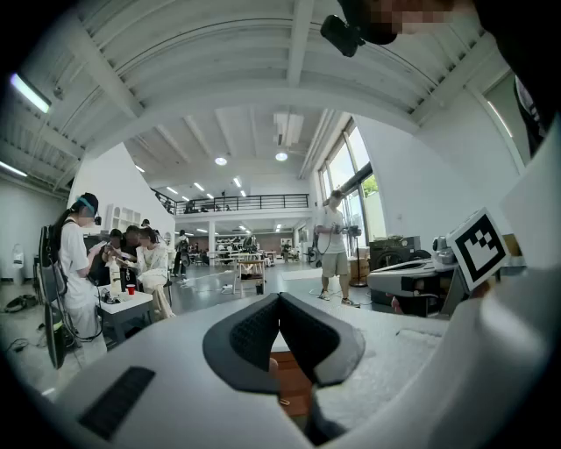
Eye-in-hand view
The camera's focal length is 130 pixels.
How far is the spot at pixel (185, 177) from where the picture was taken in cm? Roughly is fine. Return JSON. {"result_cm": 608}
Between the spot at pixel (280, 281) and the spot at pixel (274, 213), what's closest to the camera? Return JSON. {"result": "spot at pixel (280, 281)"}
What's the depth of the spot at pixel (351, 184) in this frame in cm? Roughly is fine. Return JSON. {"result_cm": 355}
Looking at this photo, what's the depth of the spot at pixel (310, 151) in cm? Roughly is fine. Return JSON. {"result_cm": 483}
In three-dimensional space, how far apart are the spot at pixel (274, 213) and the spot at pixel (280, 281) in cm? Roughly is fine. Return JSON. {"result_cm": 369}
The spot at pixel (252, 143): more than 800 cm from the lens or not? Return JSON. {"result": false}
Estimate how far the spot at pixel (351, 184) lies from the spot at pixel (185, 177) in the physical scene. (in cm) Roughly is fine. Return JSON. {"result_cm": 777}
